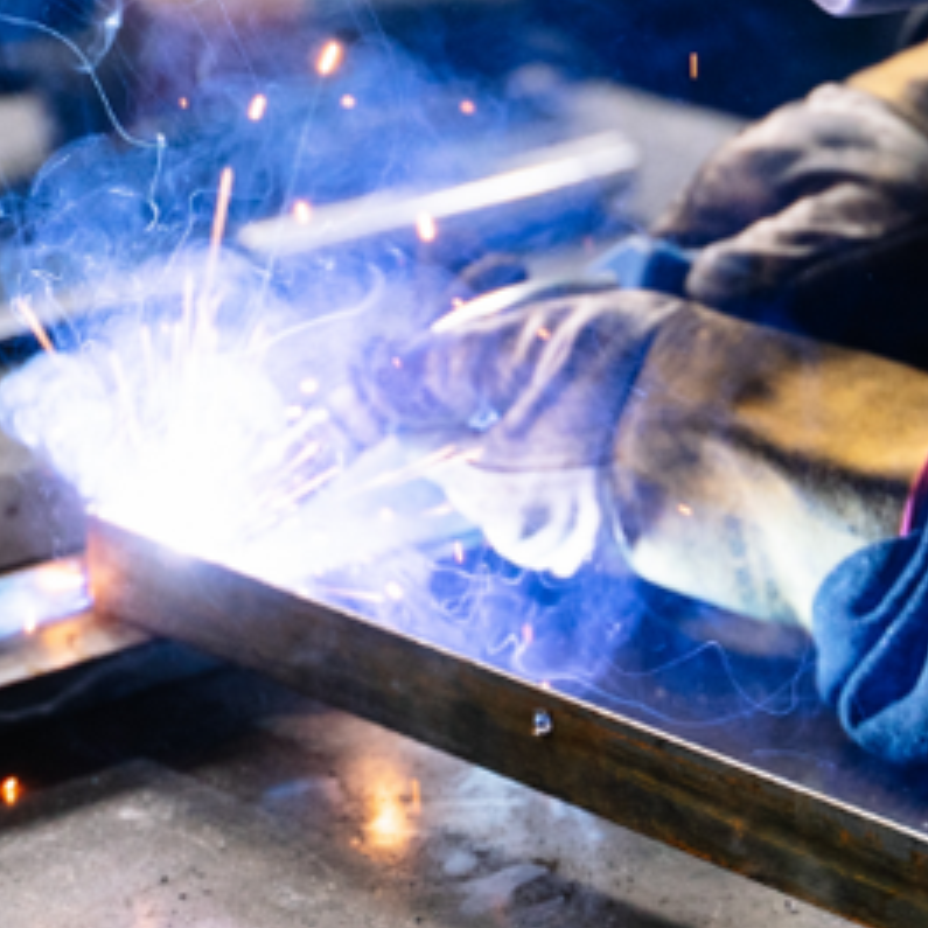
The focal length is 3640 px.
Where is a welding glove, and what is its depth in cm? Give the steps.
Position in the image: (674, 439)
Edges: (365, 390), (919, 474)
Span in the image = sqrt((919 - 365)^2 + (474 - 390)^2) = 560 px
Physical span ≈ 18.4 cm
Distance = focal length * physical span / span in the image = 3640 * 18.4 / 560 = 119.6 cm
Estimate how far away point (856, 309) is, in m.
1.395
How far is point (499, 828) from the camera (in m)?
1.124
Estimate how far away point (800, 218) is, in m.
1.404
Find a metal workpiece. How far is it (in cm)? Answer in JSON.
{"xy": [835, 849], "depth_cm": 102.5}
